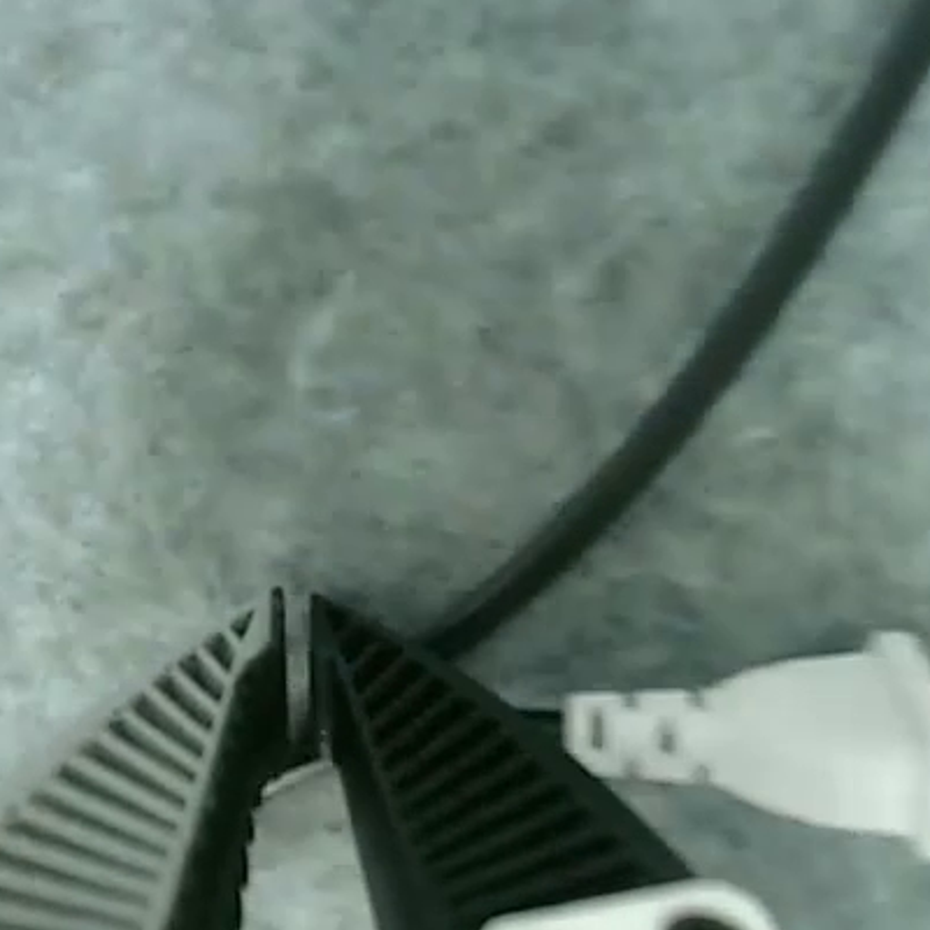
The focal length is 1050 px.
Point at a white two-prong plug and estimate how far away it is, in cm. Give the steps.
Position in the image: (803, 740)
Endpoints: (817, 826), (863, 648)
Size in pixels = sqrt((863 - 817)**2 + (826 - 648)**2) = 184 px
Actual size ~ 2.1 cm
Depth = focal length * actual size / size in pixels = 1050 * 2.1 / 184 = 12.0 cm
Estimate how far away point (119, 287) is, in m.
0.131
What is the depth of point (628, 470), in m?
0.129
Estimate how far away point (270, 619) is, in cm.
12.0
